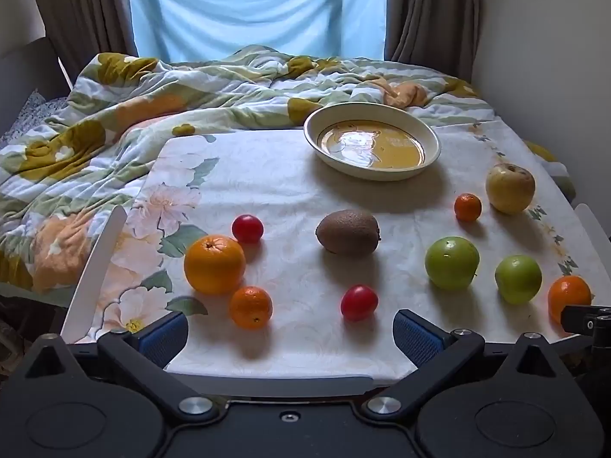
If the image is turned a quarter turn counterclockwise, does the small orange fruit at x=215, y=261 end up lower or higher than the apple at x=510, y=186?
lower
Someone named the side of the small orange fruit at x=215, y=261 that the red cherry tomato at x=360, y=300 is on and got it right. Which side did they name, right or left?
right
If you widened the canvas to add room next to the apple at x=510, y=186 on the side away from the red cherry tomato at x=360, y=300, which edge would you extend, right or left?
right
When handing tools across in bottom-to-top image order, which of the red cherry tomato at x=360, y=300 or the apple at x=510, y=186 passes over last?
the apple
